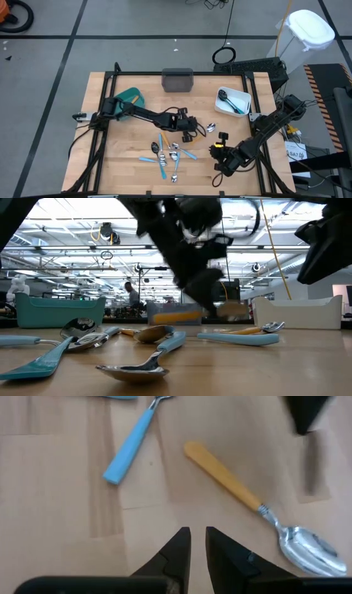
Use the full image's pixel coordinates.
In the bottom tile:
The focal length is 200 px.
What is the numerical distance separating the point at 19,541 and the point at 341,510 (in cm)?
31.7

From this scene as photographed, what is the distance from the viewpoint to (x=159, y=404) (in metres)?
0.222

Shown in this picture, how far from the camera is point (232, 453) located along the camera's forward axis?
0.221 meters

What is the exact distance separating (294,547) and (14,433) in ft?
0.894

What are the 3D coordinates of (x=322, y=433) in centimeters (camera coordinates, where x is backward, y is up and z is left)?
(-26.0, 7.8, -18.8)

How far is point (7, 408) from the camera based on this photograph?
186 mm

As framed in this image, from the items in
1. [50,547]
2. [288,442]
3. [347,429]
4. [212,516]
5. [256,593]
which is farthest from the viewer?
[347,429]

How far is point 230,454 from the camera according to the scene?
0.722 feet

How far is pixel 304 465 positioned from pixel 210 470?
124 millimetres

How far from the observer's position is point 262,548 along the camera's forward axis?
0.193 meters

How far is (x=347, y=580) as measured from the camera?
0.114 feet

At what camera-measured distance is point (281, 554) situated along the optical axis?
0.641 feet

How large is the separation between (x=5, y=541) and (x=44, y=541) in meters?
0.027

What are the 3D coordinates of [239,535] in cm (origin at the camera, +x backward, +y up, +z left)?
(-19.2, -3.9, -6.0)

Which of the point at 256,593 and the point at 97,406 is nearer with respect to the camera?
the point at 256,593

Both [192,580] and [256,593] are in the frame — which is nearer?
[256,593]

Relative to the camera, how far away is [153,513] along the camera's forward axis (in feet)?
0.599
